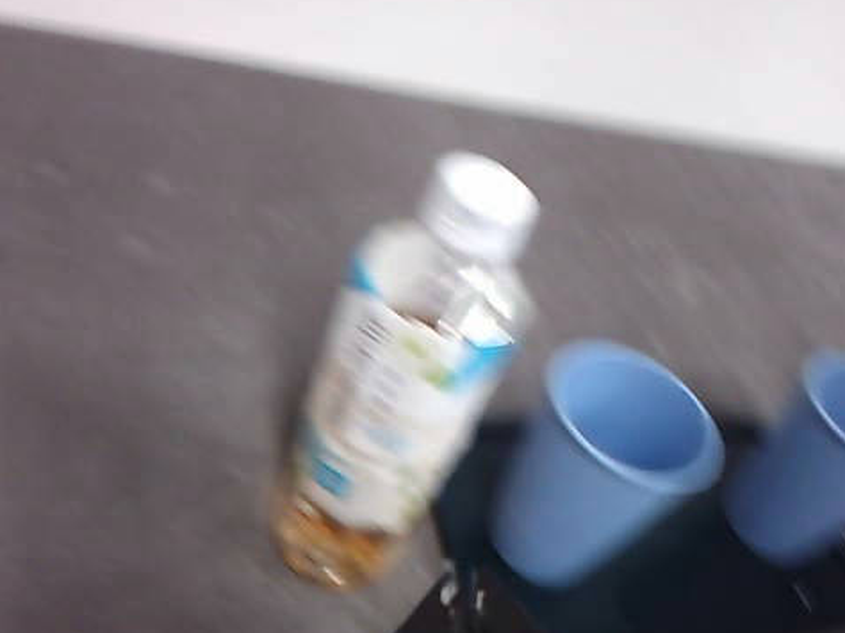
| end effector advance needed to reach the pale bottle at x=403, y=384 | 16 centimetres. |
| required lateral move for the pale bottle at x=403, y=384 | Left. |
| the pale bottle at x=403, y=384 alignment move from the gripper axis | Left by 2 centimetres, down by 2 centimetres. |
